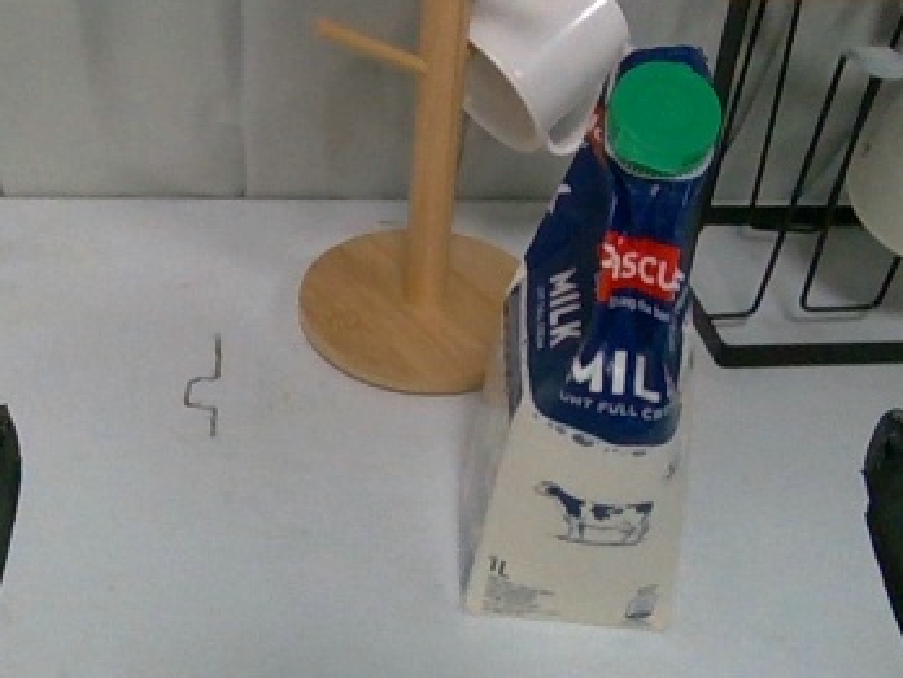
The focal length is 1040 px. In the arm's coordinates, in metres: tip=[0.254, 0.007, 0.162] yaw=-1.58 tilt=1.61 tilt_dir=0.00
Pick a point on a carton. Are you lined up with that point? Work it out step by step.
Carton: pixel (603, 367)
Spot straight below the gripper: below the image
Error right in the image ≈ 0.073 m
Error up in the image ≈ 0.156 m
Image right, in the arm's axes = (cos(yaw), sin(yaw)) = (cos(-1.58), sin(-1.58)) = (-0.009, -1.000)
Image up, in the arm's axes = (-sin(yaw), cos(yaw)) = (1.000, -0.009)
Move = error right × image right + error up × image up = 0.073 × (-0.009, -1.000) + 0.156 × (1.000, -0.009) = (0.155, -0.074) m
New position = tip + move = (0.254, 0.007) + (0.155, -0.074) = (0.409, -0.067) m
Length of the move = √(0.155² + (-0.074)²) = 0.172 m
Lined up (within 0.02 m)? 0.172 ≥ 0.02, so no
